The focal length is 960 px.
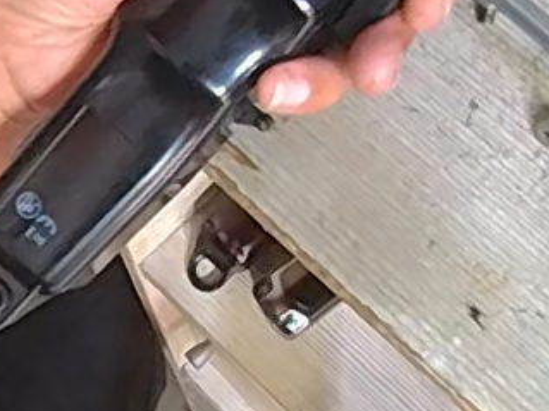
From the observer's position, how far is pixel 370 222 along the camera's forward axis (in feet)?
0.893

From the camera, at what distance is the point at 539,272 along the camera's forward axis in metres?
0.265

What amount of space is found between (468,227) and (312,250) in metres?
0.045

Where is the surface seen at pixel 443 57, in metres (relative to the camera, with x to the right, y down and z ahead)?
(0.050, -0.044, 0.289)

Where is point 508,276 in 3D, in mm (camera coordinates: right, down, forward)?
(65, 20, 265)

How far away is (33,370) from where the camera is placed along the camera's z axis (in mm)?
656

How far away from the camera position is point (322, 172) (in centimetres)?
27.8

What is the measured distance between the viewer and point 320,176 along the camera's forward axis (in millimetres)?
278

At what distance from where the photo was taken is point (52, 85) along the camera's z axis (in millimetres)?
261

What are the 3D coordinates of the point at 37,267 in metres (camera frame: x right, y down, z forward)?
(-0.064, 0.017, 0.257)

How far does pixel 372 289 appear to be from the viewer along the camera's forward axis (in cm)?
26.4

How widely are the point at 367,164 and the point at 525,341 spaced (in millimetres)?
67

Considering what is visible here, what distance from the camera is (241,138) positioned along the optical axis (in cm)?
28.1

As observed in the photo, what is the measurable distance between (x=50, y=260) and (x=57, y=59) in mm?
54

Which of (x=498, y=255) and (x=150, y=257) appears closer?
(x=498, y=255)

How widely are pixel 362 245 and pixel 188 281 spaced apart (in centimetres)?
28.7

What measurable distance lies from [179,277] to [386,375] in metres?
0.129

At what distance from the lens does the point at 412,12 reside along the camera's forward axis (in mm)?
230
